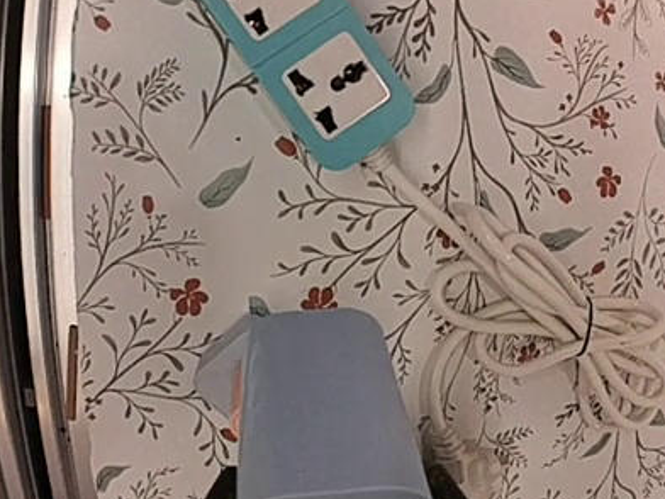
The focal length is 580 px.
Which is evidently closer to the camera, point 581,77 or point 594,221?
point 581,77

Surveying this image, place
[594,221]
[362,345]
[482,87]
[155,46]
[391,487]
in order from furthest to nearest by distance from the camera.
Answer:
[594,221] > [482,87] > [155,46] > [362,345] > [391,487]

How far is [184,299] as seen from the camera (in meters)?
0.273

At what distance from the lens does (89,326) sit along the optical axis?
0.271 meters

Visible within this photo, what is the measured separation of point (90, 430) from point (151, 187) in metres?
0.138

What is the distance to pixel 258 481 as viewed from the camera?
0.072m

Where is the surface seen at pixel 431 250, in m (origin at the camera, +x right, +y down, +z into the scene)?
(0.049, 0.001, 0.285)

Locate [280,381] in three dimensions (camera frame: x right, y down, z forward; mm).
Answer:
(-8, 21, 89)

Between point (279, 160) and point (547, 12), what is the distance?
0.510 feet

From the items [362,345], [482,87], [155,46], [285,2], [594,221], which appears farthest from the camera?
[594,221]

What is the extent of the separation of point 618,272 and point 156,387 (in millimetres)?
260

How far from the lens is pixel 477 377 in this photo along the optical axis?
307 mm

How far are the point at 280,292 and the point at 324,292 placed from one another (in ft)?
0.070

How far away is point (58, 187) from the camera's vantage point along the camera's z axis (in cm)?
26.4

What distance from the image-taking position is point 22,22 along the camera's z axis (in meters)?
0.239

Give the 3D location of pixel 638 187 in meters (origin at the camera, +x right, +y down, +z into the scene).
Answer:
(0.173, -0.032, 0.294)

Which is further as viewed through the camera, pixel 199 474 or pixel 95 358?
pixel 199 474

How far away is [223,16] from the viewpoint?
0.708 ft

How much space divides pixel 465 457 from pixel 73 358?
216 mm

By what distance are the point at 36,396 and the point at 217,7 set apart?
9.11 inches

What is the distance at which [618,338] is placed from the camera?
12.24 inches

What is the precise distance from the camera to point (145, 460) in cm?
29.3

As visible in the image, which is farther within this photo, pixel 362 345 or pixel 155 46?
pixel 155 46
